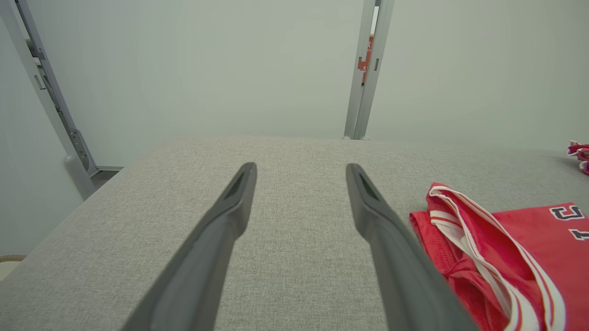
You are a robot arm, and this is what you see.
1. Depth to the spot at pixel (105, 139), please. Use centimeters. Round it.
roughly 82 centimeters
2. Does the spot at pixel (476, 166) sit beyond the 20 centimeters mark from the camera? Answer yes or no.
yes
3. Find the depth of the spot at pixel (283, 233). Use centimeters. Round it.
roughly 25 centimeters
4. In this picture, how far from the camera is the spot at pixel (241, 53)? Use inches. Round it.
roughly 26 inches
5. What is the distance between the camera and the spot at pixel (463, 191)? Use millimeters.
roughly 319 millimeters
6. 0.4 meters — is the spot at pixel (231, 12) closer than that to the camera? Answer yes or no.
no
